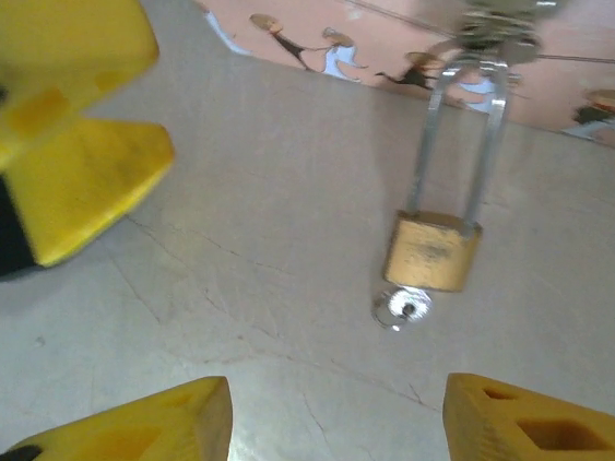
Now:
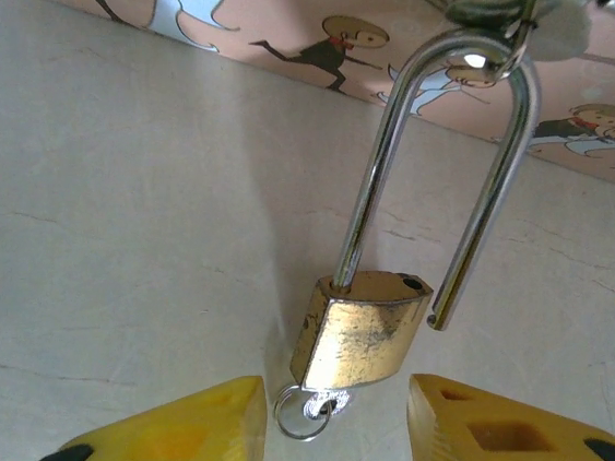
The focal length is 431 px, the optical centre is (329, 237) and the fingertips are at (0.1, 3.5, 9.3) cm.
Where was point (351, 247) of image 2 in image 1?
[416, 187]
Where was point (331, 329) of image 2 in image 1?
[400, 238]
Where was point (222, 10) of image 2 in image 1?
[357, 57]
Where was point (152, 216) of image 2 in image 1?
[314, 179]
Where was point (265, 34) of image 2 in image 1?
[382, 68]
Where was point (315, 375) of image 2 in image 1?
[391, 272]
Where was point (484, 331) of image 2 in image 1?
[545, 281]
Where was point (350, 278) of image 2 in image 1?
[416, 209]
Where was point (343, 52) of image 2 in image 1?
[423, 74]
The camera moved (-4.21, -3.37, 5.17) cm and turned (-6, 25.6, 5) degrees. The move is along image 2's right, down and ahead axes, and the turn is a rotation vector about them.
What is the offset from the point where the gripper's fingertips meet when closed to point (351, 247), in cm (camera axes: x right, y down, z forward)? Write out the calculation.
In image 1: (416, 187)
Lens distortion: small
Without the rotation = (416, 187) rotated by (6, -25.6, -5) degrees = (213, 140)
Shift in x = 213 - 351 = -138 px
Pixels from centre = 213 - 329 = -116 px
Depth = (focal length * move right - pixels from centre * move ahead) / shift = (431 * (-4.21) - (-116) * 5.17) / (-138) = (-1814.51 - (-599.72)) / (-138) = -1214.79 / (-138) = 8.8 cm
Right of the camera = (x - centre x) * depth / focal length = (351 - 329) * 8.8 / 431 = 0.4 cm
Down from the camera = (y - centre y) * depth / focal length = (247 - 237) * 8.8 / 431 = 0.2 cm
From the fingertips = (right, down, depth) - fingertips = (0.4, 0.2, 8.8) - (0.1, 3.5, 9.3) = (0.3, -3.3, -0.5) cm
Would closing now pinch that exact spot? no
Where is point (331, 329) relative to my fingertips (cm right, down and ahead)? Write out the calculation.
In image 1: (400, 238)
Lens distortion: small
Without the rotation = (400, 238) rotated by (6, -25.6, -5) degrees = (201, 194)
Shift in y = 194 - 329 = -135 px
Pixels from centre = 194 - 237 = -43 px
Depth = (focal length * move down - pixels from centre * move ahead) / shift = (431 * (-3.37) - (-43) * 5.17) / (-135) = (-1452.47 - (-222.31)) / (-135) = -1230.16 / (-135) = 9.1 cm
Right of the camera = (x - centre x) * depth / focal length = (331 - 329) * 9.1 / 431 = 0.0 cm
Down from the camera = (y - centre y) * depth / focal length = (329 - 237) * 9.1 / 431 = 1.9 cm
From the fingertips = (right, down, depth) - fingertips = (0.0, 1.9, 9.1) - (0.1, 3.5, 9.3) = (-0.1, -1.6, -0.2) cm
Would closing now pinch that exact spot? maybe
